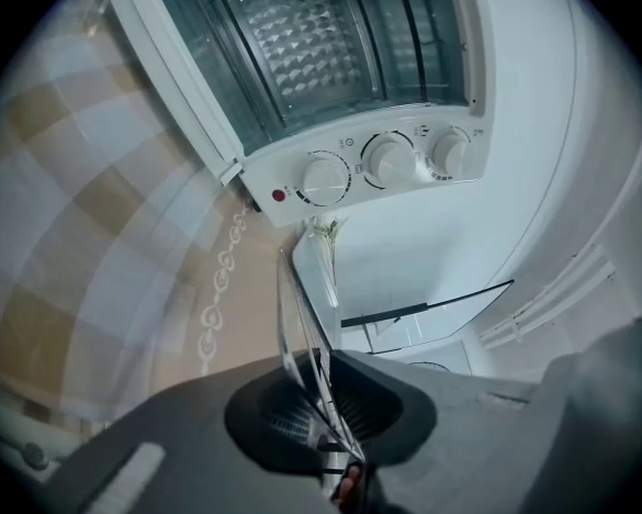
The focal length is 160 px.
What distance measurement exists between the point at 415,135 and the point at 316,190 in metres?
0.096

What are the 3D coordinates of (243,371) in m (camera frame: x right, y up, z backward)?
(-0.039, -0.056, -0.066)

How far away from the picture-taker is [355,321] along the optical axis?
2.406ft

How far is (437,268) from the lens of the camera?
955 millimetres

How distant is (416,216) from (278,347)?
0.740m

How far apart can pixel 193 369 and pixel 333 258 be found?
1.800 ft

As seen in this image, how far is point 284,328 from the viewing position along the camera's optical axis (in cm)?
18.9

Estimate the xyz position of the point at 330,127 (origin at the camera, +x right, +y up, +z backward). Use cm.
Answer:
(0.8, 10.2, -11.3)

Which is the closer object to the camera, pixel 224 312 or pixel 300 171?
pixel 224 312

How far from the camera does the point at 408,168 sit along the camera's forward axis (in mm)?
122

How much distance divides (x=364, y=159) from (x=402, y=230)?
0.684 metres

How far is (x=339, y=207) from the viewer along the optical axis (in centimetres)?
16.5

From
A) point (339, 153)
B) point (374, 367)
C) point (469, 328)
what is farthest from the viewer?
point (469, 328)

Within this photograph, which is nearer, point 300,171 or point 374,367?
point 374,367

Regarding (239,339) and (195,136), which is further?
(239,339)

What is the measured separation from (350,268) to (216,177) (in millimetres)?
863

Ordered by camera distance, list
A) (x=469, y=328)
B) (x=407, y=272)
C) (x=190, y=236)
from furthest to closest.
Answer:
(x=469, y=328) → (x=407, y=272) → (x=190, y=236)

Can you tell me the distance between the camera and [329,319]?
0.415m

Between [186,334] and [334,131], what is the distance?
0.172m

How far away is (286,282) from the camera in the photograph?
9.11 inches

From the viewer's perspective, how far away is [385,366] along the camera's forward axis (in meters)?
0.072

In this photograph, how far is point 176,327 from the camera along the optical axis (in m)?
0.071

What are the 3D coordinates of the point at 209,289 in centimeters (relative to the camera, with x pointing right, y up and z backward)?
(-7.9, -2.2, -10.3)
